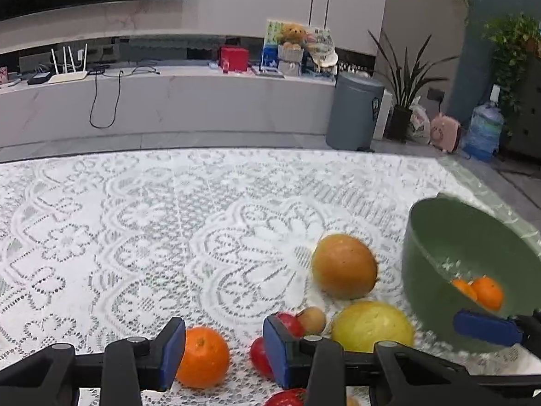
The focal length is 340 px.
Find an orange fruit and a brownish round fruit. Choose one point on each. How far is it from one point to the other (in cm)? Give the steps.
Orange fruit: pixel (204, 362), depth: about 23.1 cm
Brownish round fruit: pixel (342, 264), depth: about 29.7 cm
Difference in the image plane: about 13.7 cm
Depth difference = 29.7 - 23.1 = 6.6 cm
Straight-line distance = sqrt(difference in the image plane^2 + depth difference^2) = sqrt(13.7^2 + 6.6^2) = 15.2 cm
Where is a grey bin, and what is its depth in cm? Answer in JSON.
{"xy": [358, 96], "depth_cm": 147.6}
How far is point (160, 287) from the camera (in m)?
0.326
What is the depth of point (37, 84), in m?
1.414
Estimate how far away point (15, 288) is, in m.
0.303
